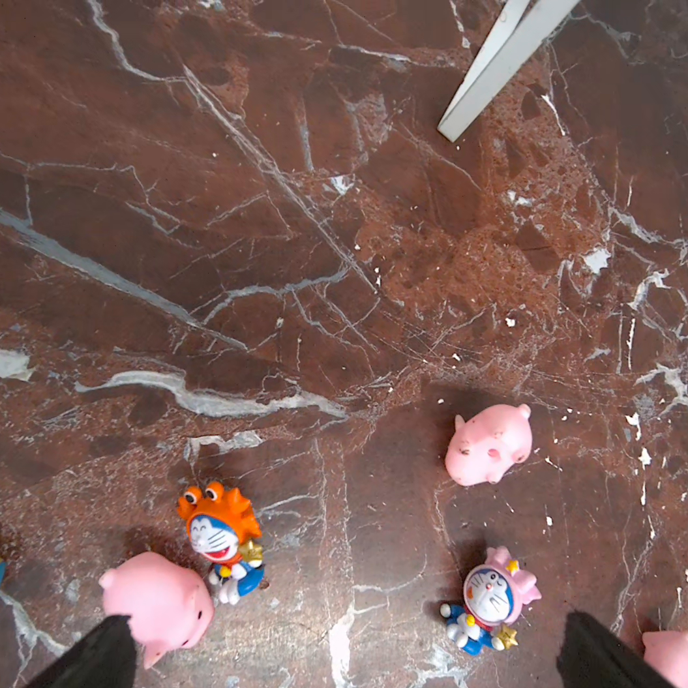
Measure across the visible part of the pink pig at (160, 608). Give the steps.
Physical size ≈ 4.2 cm
Edges: (133, 556), (182, 649)
Size in the image = √((182 − 133)² + (649 − 556)²) = 105 px
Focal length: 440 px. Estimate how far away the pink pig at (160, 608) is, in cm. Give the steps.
Distance from the camera = focal length × physical size ÷ size in the image = 440 × 4.2 ÷ 105 = 17.6 cm
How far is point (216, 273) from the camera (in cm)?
21.8
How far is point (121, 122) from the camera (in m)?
0.210
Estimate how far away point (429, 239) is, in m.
0.252
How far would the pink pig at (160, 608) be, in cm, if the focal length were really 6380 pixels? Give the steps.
Distance from the camera = focal length × physical size ÷ size in the image = 6380 × 4.2 ÷ 105 = 255.2 cm
